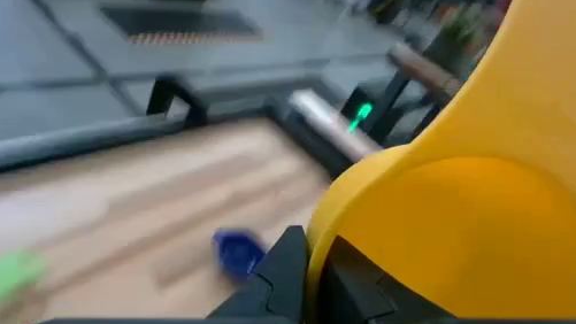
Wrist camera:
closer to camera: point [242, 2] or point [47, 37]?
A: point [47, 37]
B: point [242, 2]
A
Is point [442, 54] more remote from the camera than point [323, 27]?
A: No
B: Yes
A
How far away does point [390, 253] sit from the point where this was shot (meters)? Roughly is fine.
0.1 m.
